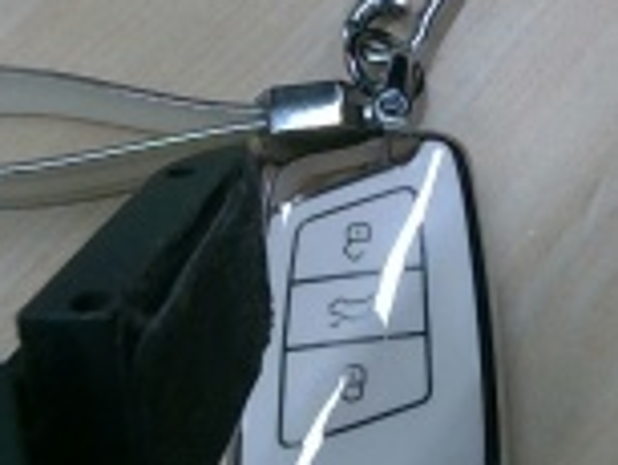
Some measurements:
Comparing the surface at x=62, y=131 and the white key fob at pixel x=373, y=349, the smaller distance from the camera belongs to the white key fob at pixel x=373, y=349.
